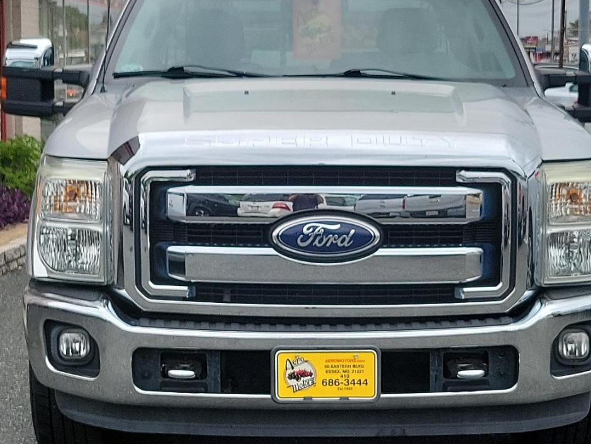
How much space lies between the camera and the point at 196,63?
5048mm

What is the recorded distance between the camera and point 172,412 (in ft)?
12.6

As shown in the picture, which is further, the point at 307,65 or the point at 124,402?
the point at 307,65

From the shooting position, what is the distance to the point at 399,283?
372 cm

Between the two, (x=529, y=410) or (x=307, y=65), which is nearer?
(x=529, y=410)

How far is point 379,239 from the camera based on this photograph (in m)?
3.70

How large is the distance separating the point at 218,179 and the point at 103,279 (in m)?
0.48

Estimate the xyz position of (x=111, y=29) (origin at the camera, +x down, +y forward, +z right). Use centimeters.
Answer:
(-92, 567, -88)

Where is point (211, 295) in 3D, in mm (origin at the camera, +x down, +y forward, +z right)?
(228, 3735, -262)

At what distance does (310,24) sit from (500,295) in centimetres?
188

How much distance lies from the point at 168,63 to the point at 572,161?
6.34 ft

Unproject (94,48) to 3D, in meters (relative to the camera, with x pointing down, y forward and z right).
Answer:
(-2.60, 17.90, -3.01)

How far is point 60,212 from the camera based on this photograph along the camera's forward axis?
3818mm

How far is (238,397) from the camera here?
12.2 feet

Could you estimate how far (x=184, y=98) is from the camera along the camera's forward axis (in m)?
4.29

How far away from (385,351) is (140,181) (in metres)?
0.93

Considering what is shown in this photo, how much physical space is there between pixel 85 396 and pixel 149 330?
33cm

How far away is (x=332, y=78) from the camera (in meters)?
4.85

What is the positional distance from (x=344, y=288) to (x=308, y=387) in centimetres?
33

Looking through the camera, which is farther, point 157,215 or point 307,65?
point 307,65

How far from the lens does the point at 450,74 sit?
5016mm
